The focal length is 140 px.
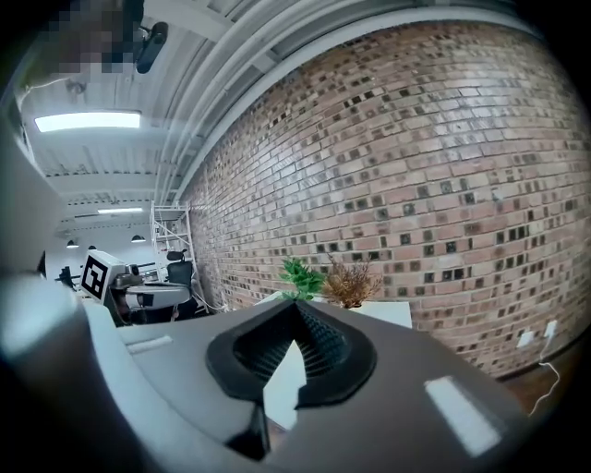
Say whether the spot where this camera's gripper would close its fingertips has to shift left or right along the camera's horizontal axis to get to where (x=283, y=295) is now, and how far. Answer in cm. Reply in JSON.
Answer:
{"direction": "left", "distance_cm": 5.3}

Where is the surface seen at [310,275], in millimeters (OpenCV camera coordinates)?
(65, 193, 601)

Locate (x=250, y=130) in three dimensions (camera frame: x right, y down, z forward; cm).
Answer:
(-37.9, -85.0, 98.8)

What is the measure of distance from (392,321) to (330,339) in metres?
0.574

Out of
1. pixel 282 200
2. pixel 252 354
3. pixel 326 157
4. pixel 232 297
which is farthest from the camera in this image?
pixel 232 297

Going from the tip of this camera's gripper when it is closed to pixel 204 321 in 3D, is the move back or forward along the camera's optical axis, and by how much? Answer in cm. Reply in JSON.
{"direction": "back", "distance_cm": 4.9}

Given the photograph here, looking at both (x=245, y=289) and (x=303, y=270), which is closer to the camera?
(x=303, y=270)

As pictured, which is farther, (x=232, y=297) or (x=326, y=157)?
(x=232, y=297)

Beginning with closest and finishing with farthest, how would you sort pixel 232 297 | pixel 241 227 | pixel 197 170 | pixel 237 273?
pixel 241 227 < pixel 237 273 < pixel 232 297 < pixel 197 170

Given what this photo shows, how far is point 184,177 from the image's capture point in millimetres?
2262

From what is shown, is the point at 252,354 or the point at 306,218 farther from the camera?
the point at 306,218

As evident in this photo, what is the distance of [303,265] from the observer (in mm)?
808

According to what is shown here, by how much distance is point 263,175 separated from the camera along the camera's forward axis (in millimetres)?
931

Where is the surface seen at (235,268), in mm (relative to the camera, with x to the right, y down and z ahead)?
(-579, 348, 1261)

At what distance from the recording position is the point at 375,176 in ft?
1.781

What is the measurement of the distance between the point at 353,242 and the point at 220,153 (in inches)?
62.01

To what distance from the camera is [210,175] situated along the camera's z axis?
147.0cm

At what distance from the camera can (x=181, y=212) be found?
2027 mm

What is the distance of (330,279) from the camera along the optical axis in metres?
0.490

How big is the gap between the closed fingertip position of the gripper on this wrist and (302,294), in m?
0.520

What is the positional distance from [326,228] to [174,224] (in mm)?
3146

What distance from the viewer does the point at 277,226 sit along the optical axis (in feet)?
2.941

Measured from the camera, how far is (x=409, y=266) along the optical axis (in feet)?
1.612

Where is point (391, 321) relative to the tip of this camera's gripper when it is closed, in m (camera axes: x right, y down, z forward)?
(0.371, 0.288, 0.315)

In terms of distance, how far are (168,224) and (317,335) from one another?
3.502 metres

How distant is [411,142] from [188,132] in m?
2.115

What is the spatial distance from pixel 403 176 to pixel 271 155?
79.1 centimetres
